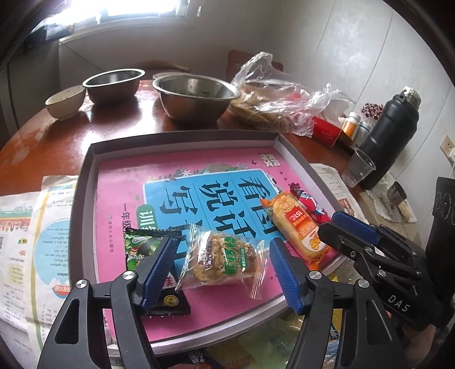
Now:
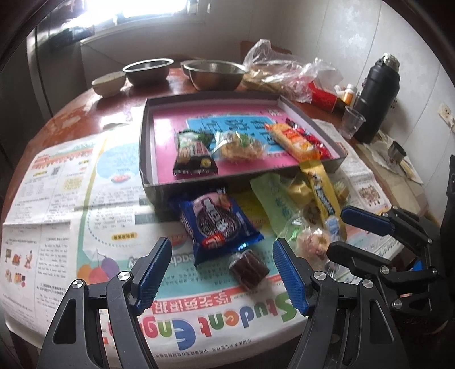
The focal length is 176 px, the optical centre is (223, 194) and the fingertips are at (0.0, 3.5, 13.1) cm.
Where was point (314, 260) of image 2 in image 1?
out of view
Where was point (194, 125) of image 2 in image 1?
[154, 196]
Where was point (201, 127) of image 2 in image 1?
[164, 201]
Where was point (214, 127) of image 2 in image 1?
[184, 201]
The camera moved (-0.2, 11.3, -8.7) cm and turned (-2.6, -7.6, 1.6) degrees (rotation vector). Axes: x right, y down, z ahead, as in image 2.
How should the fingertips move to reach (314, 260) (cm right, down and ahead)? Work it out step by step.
In image 1: out of view, so can't triangulate
Estimated depth ~ 16.0 cm
Right of the camera ~ 9.6 cm
Down from the camera ~ 7.1 cm
Offset = (right, down, depth) - fingertips = (9.6, 7.1, 16.0) - (0.0, 3.5, 13.1) = (9.6, 3.6, 2.9) cm
Is that point where the fingertips would close? no
